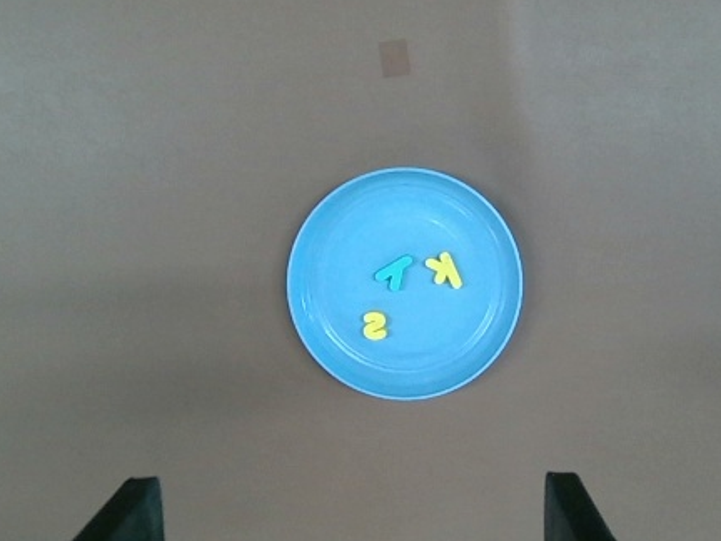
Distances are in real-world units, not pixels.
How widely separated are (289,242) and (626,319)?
30.3cm

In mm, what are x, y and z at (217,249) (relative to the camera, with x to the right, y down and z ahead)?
(-124, -19, 573)

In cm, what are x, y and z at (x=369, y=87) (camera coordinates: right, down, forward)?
(0.8, -15.5, 54.1)

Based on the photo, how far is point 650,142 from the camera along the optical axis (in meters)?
0.53

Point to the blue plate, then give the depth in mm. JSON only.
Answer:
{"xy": [408, 284], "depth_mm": 561}

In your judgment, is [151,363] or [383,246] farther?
[151,363]

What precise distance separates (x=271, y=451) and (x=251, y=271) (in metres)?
0.17

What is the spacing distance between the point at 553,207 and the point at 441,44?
0.17 metres

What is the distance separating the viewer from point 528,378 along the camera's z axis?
572mm

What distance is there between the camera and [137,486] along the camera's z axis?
0.15 m

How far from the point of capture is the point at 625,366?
0.56m

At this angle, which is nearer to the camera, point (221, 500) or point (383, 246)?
point (383, 246)

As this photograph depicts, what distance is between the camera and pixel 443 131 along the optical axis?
0.54m

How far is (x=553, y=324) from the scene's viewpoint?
56.3 cm

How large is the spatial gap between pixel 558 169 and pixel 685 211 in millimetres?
116

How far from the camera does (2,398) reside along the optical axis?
611mm

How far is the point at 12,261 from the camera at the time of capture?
0.59m

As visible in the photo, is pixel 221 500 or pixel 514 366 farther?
pixel 221 500
